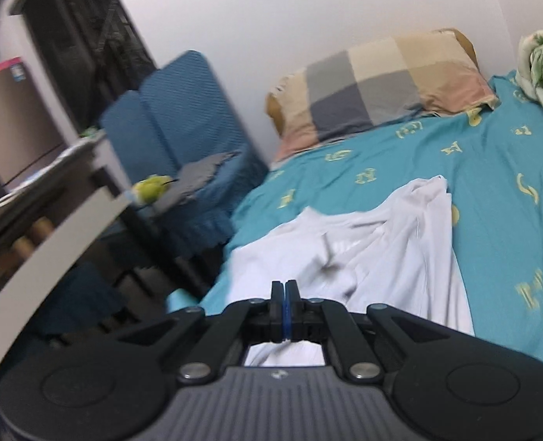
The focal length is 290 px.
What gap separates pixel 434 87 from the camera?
2.242 feet

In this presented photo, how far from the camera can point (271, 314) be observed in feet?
0.330

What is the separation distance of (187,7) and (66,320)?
141.1 cm

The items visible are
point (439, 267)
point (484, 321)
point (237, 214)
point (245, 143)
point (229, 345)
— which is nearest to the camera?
point (229, 345)

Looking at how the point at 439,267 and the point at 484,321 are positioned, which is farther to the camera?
the point at 439,267

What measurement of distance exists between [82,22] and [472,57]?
2080mm

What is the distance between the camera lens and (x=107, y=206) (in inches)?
26.85

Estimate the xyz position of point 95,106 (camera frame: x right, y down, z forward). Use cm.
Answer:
(-114.4, -72.9, 151.7)

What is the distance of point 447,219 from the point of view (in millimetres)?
328

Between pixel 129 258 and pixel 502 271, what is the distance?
1.345 m

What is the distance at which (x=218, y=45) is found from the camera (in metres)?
1.104

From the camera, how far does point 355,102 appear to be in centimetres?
80.0

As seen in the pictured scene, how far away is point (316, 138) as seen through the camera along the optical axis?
2.771 ft

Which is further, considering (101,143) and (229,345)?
(101,143)

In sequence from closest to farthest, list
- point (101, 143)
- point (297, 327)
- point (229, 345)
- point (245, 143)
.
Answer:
point (229, 345), point (297, 327), point (245, 143), point (101, 143)

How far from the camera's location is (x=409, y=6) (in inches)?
31.80

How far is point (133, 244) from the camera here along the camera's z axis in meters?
1.145

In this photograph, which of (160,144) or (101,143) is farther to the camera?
(101,143)

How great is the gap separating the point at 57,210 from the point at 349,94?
0.911 meters

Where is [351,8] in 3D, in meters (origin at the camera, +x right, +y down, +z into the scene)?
(0.308, -0.835, 0.879)

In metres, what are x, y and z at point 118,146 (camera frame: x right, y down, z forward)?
(-0.832, -0.396, 1.381)

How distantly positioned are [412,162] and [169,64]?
1.161m

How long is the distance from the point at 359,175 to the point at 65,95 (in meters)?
2.065
